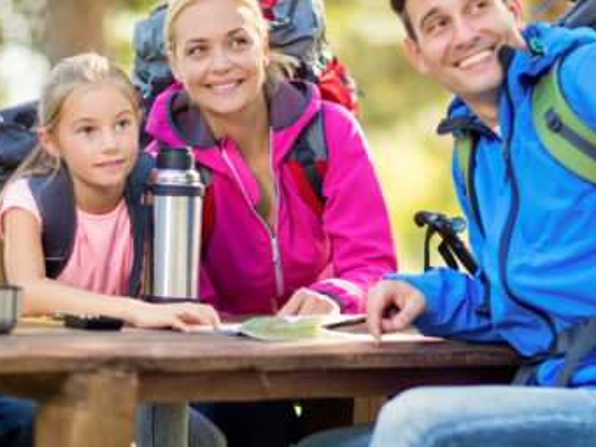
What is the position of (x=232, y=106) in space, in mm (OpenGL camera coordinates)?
(-189, 338, -4564)

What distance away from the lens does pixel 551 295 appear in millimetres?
3668

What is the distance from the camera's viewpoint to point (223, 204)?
4.71 metres

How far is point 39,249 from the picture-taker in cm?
435

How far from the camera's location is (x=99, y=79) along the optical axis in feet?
14.6

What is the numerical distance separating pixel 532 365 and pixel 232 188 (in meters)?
1.22

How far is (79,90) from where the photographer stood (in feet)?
14.5

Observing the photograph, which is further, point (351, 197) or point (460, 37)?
point (351, 197)

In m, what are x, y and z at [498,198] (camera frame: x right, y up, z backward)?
(0.49, 0.06, -3.84)

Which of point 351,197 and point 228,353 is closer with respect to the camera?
point 228,353

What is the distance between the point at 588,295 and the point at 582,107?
0.43 metres

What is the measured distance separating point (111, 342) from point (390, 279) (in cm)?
84

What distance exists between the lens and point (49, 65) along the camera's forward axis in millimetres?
10397

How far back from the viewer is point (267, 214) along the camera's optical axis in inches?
187

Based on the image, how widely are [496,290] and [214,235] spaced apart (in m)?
1.19

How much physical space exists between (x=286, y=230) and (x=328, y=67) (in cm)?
78

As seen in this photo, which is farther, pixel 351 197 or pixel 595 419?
pixel 351 197

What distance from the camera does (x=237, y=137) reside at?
186 inches

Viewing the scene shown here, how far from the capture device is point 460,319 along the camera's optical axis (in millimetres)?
4002

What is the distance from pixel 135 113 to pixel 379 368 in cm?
120

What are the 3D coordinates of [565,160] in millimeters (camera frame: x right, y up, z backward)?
(613, 144, -3624)
